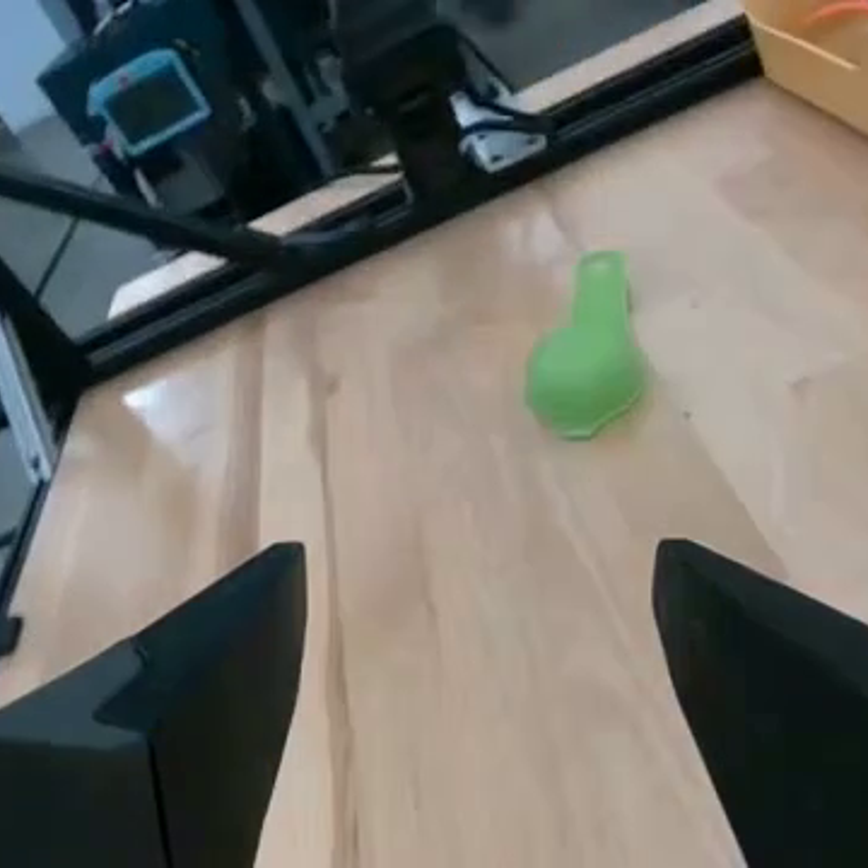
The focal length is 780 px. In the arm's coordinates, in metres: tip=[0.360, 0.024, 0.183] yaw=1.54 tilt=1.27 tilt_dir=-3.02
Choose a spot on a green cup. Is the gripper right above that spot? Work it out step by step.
Green cup: pixel (584, 362)
Where the gripper would land: below the picture
Error right in the picture: about 0.014 m
Error up in the picture: about 0.247 m
Picture right, in the arm's axes = (cos(yaw), sin(yaw)) = (cos(1.54), sin(1.54)) = (0.031, 1.000)
Picture up, in the arm's axes = (-sin(yaw), cos(yaw)) = (-1.000, 0.031)
Move = error right * picture right + error up * picture up = 0.014 * (0.031, 1.000) + 0.247 * (-1.000, 0.031) = (-0.247, 0.022) m
Goal = tip + move = (0.360, 0.024) + (-0.247, 0.022) = (0.113, 0.046) m
Length of the move = sqrt((-0.247)^2 + 0.022^2) = 0.248 m
Lined up (within 0.02 m)? 0.248 >= 0.02, so no
